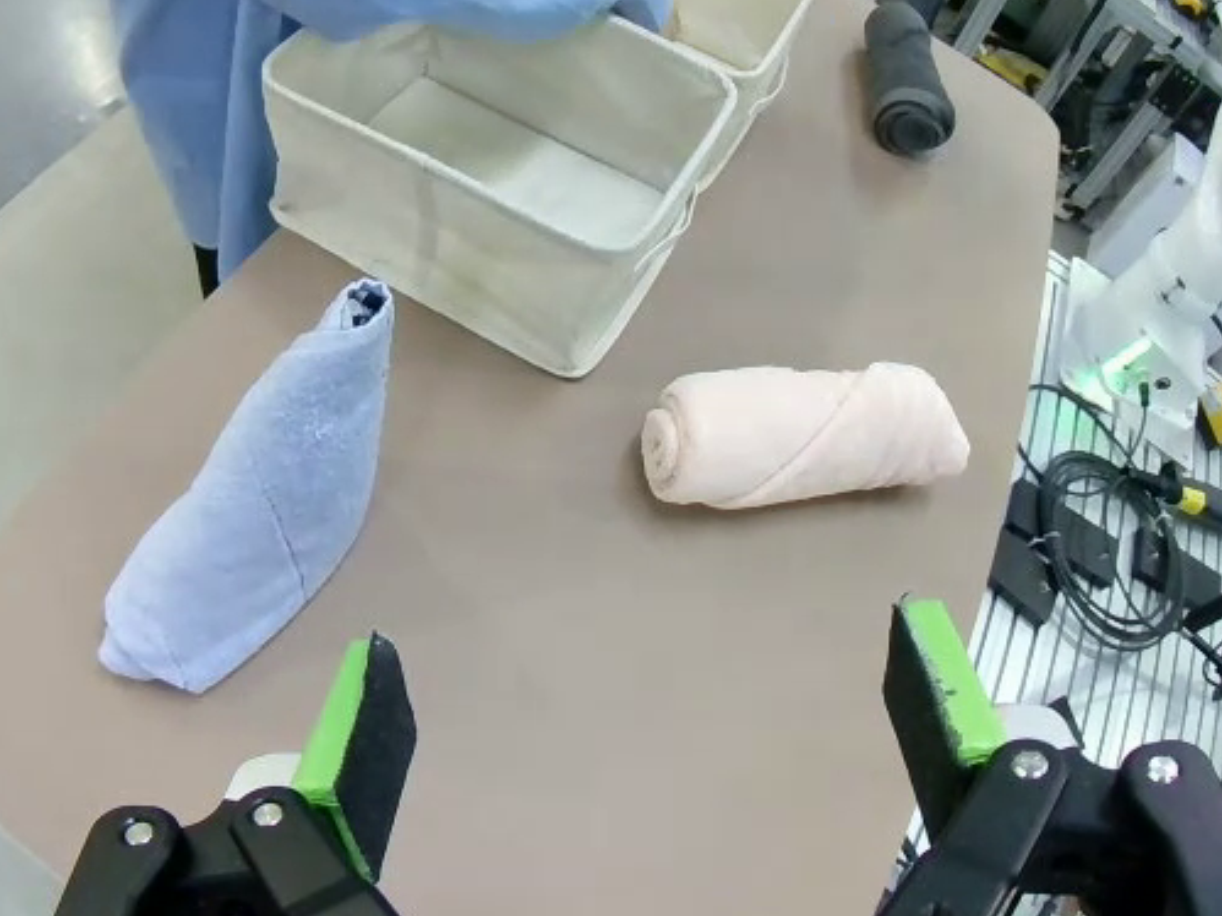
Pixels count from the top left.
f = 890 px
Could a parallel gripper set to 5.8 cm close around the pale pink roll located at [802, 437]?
No.
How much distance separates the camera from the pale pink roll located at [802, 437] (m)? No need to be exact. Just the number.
0.55
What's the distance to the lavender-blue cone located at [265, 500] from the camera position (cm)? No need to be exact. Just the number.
42
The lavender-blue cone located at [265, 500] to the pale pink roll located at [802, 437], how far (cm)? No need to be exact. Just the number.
33
